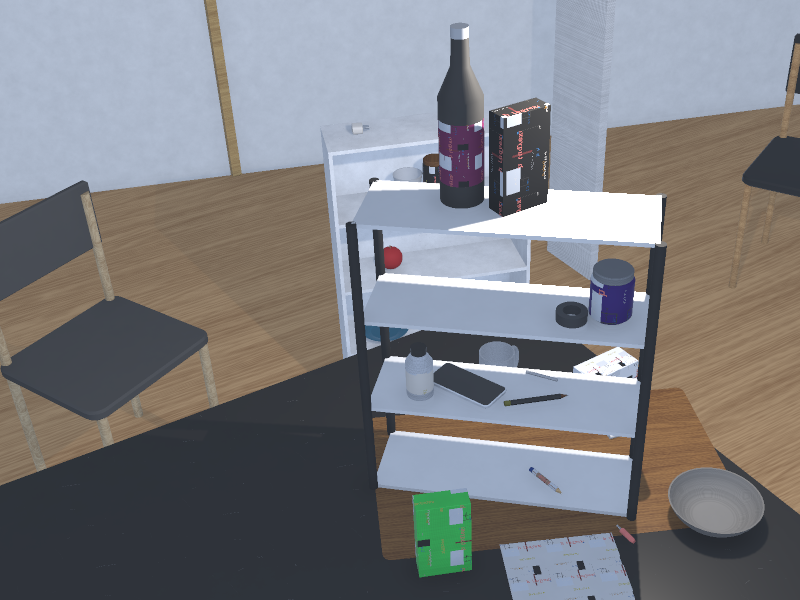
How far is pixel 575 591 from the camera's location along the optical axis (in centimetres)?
175.4

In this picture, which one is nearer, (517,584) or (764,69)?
(517,584)

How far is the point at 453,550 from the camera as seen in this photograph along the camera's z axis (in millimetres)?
1772

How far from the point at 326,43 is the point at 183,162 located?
0.87 m

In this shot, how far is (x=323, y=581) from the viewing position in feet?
5.91

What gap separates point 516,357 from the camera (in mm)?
2234

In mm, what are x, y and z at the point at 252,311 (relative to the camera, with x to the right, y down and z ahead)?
(-557, 43, 3795)

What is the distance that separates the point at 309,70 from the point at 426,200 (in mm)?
3024

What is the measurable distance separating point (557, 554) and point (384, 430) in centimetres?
48.2

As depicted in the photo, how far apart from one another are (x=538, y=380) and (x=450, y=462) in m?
0.26

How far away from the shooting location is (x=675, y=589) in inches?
68.83

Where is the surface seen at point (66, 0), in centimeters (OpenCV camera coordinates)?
(-140.3, -126.0, 422.6)

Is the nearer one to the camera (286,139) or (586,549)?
(586,549)

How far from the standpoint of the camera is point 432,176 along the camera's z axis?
9.575 ft

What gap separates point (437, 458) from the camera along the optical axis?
2.04 meters

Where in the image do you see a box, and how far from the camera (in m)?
(442,532), 1.743 m

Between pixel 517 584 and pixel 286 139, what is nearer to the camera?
pixel 517 584

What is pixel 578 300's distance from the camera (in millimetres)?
1798
